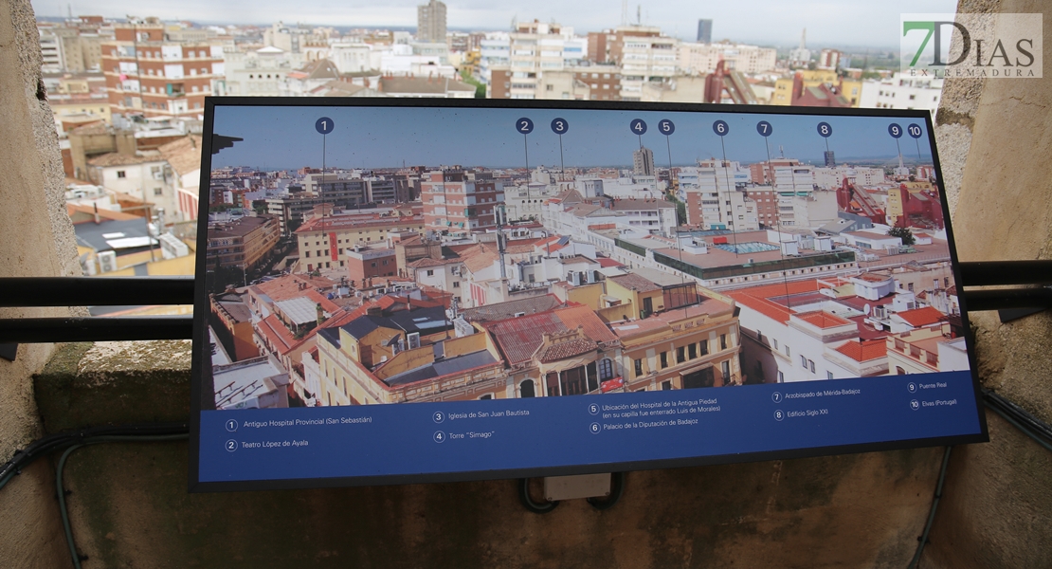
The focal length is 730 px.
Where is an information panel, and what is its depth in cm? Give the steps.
Pixel: (566, 287)
Edge pixels: (200, 293), (957, 281)
Size in pixels = sqrt((957 - 200)**2 + (293 - 281)**2) = 757 px
True size ~ 103.0 cm
Depth = focal length * true size / size in pixels = 730 * 103.0 / 757 = 99.3 cm
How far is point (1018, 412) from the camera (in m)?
1.220
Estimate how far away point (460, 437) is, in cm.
95.9
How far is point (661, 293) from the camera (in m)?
1.023
